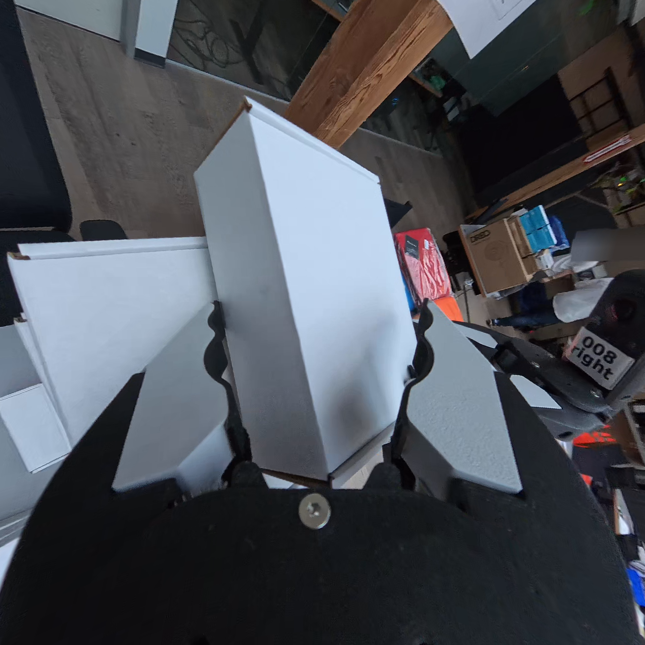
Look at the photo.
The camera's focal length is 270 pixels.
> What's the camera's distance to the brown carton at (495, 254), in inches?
97.9 in
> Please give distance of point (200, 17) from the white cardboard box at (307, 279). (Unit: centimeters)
324.3 cm
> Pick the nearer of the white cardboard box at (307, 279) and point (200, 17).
the white cardboard box at (307, 279)
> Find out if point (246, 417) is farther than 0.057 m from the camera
yes
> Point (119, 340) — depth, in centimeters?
11.3 cm
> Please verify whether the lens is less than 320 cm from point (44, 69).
yes
